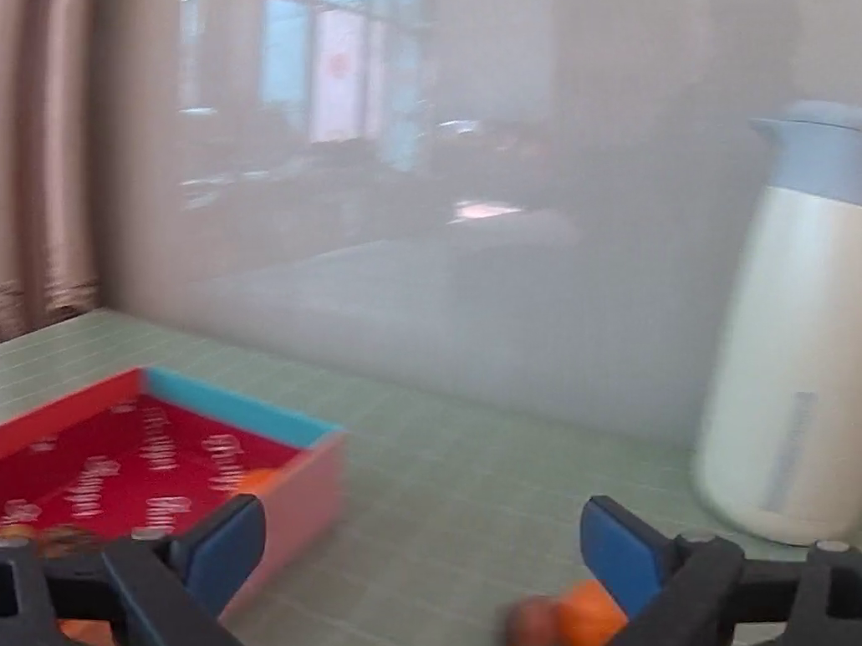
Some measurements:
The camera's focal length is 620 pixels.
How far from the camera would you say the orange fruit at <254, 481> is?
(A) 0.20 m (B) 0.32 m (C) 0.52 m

(B) 0.32 m

